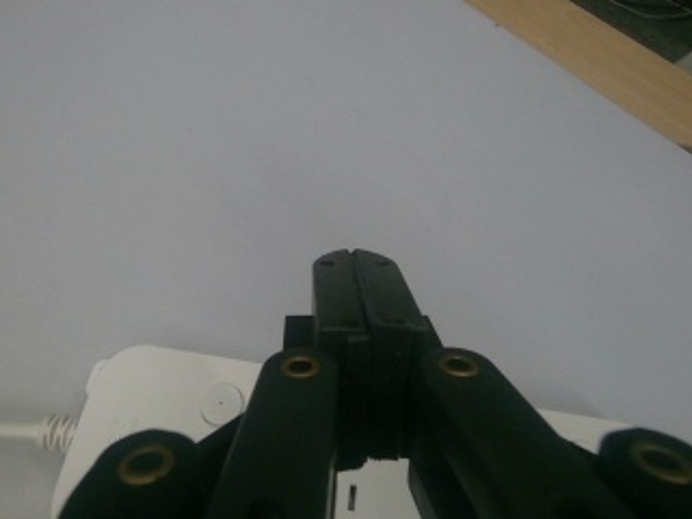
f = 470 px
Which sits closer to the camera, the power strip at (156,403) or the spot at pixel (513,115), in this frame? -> power strip at (156,403)
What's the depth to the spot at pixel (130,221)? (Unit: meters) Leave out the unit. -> 0.220
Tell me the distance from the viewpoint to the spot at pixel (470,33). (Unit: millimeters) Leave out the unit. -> 321
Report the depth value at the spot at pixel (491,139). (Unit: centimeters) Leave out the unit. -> 27.6
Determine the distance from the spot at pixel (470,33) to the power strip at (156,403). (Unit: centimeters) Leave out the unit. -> 29.9
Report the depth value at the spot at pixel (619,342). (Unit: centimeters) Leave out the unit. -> 22.8
